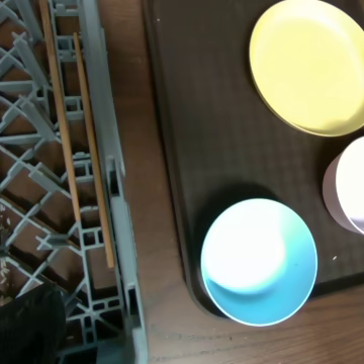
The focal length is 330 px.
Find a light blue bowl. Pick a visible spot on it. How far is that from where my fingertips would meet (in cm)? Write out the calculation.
Where the fingertips would meet: pixel (209, 298), depth: about 9.5 cm
Light blue bowl: pixel (260, 262), depth: about 36.0 cm
Ahead = object depth - fingertip depth = 36.0 - 9.5 = 26.5 cm
Right of the fingertips: about 5.3 cm
Down from the fingertips: about 5.4 cm
Straight-line distance = sqrt(ahead^2 + right^2 + down^2) = sqrt(26.5^2 + 5.3^2 + 5.4^2) = 27.6 cm
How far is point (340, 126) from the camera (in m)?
0.41
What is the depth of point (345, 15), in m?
0.43
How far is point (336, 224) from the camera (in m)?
0.39
